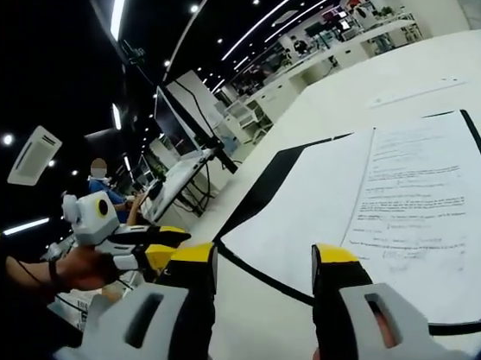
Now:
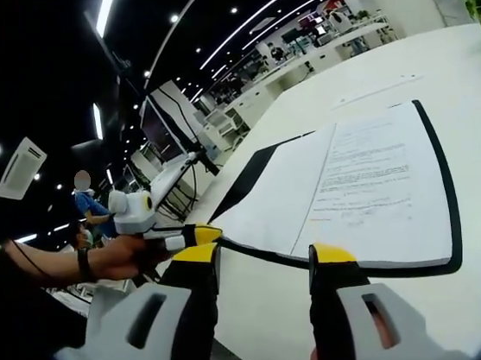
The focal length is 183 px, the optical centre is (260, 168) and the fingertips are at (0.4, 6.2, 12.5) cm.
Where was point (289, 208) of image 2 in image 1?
[317, 233]
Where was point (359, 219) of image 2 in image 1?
[405, 264]
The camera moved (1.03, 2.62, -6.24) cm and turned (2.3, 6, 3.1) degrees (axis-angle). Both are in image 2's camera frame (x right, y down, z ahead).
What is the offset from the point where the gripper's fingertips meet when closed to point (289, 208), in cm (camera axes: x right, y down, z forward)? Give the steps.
In image 1: (317, 233)
Lens distortion: too large to triangulate
Depth by eye ≈ 28.2 cm
Right of the camera ≈ 4.5 cm
Down from the camera ≈ 6.4 cm
Offset = (right, down, depth) − fingertips = (4.5, 6.4, 28.2) − (0.4, 6.2, 12.5) = (4.1, 0.2, 15.7) cm
If I closed now, would that point be between the fingertips? no
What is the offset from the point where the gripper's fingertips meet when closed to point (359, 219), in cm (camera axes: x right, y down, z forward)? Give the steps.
In image 1: (405, 264)
Lens distortion: too large to triangulate
Depth by eye ≈ 18.1 cm
Right of the camera ≈ 11.3 cm
Down from the camera ≈ 5.9 cm
Offset = (right, down, depth) − fingertips = (11.3, 5.9, 18.1) − (0.4, 6.2, 12.5) = (10.9, -0.3, 5.6) cm
If I closed now, would that point be between the fingertips? no
